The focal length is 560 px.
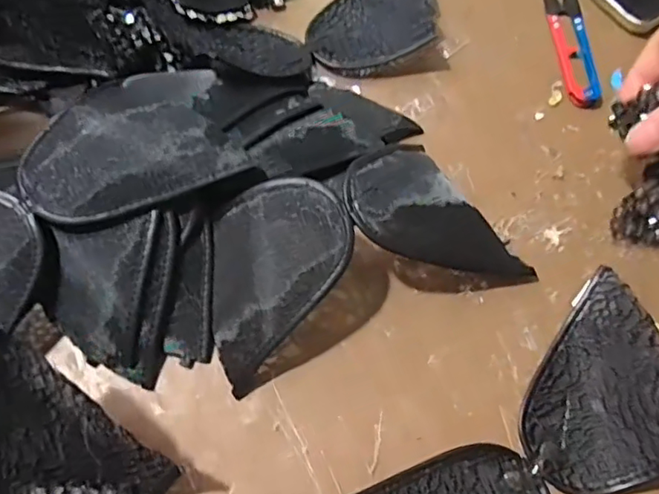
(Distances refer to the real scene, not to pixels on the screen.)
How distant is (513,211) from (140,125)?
228 millimetres

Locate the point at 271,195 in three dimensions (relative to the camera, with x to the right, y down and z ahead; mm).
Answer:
(-31, -28, 306)

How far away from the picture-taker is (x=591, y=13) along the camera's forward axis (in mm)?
413

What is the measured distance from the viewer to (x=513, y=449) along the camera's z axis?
29.3cm

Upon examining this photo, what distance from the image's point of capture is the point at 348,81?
39.1cm

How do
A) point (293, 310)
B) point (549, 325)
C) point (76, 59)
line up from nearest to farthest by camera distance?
point (293, 310) → point (549, 325) → point (76, 59)

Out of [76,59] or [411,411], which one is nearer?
[411,411]

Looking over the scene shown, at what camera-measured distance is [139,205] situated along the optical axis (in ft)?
0.991

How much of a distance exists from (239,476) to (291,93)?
0.752 feet

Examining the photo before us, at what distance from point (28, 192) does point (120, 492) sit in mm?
160

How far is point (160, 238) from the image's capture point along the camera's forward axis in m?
0.308

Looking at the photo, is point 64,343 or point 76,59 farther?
point 76,59

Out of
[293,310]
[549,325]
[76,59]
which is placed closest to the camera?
[293,310]

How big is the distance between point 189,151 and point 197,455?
0.532ft

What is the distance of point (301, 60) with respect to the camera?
38.7 centimetres

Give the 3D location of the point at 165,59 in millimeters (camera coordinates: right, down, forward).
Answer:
(-106, -122, 371)

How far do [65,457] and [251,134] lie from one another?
7.65 inches

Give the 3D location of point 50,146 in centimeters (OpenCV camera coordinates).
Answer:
(-14.9, -5.4, 30.6)

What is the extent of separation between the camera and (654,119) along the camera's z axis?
0.290 m

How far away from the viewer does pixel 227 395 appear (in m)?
0.304

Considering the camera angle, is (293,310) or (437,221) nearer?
(293,310)

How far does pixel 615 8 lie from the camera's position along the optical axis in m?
0.405

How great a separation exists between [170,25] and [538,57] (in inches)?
10.05
